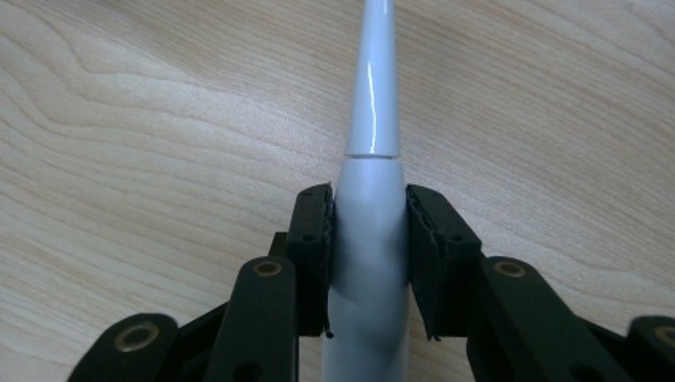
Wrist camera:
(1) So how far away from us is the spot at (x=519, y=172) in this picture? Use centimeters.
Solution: approximately 12.7 centimeters
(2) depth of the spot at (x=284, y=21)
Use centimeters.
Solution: approximately 13.9 centimeters
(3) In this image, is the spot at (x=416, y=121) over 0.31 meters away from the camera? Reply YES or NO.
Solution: NO
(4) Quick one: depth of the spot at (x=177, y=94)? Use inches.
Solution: approximately 5.4 inches
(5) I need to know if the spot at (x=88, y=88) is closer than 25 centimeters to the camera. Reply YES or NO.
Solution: YES
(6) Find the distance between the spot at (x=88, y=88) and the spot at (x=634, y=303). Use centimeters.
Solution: approximately 22.3 centimeters
